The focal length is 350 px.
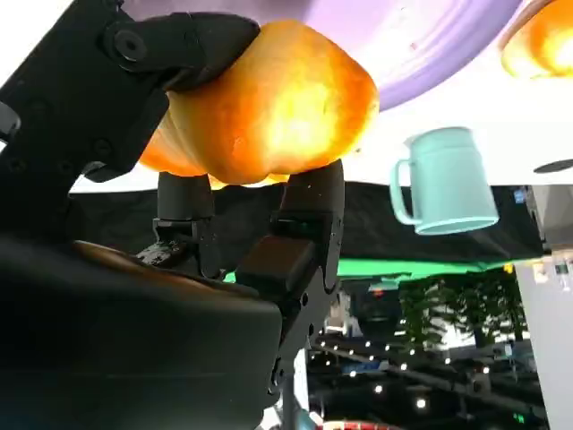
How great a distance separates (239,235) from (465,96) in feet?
1.869

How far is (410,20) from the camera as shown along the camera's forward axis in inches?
7.63

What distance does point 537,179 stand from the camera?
559 millimetres

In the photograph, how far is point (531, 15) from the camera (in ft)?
0.652

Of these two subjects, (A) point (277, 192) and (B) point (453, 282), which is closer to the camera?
(A) point (277, 192)

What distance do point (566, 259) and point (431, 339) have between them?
223.1 centimetres

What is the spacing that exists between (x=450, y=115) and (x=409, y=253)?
569mm

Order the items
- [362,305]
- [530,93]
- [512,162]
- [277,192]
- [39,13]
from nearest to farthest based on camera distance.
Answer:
[39,13] < [530,93] < [512,162] < [277,192] < [362,305]

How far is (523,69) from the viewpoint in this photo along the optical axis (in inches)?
8.62

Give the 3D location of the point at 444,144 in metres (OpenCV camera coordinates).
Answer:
(0.155, -0.072, 0.343)

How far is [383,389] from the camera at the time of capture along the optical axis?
4084mm

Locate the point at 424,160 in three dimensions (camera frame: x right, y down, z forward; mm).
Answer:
(138, -58, 350)

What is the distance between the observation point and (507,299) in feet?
12.152

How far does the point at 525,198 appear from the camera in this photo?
3.198 ft

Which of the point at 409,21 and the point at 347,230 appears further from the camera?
the point at 347,230

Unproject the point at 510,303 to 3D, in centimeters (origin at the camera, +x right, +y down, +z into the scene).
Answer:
(237.9, 90.5, 369.2)

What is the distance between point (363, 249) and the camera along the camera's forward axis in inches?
31.96

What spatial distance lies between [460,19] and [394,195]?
18.8 centimetres

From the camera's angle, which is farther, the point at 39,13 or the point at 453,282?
the point at 453,282

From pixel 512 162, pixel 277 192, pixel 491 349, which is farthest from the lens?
pixel 491 349

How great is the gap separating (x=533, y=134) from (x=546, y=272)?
2.216 m

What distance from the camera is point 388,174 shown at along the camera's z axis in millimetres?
472

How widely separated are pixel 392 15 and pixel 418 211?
0.206m
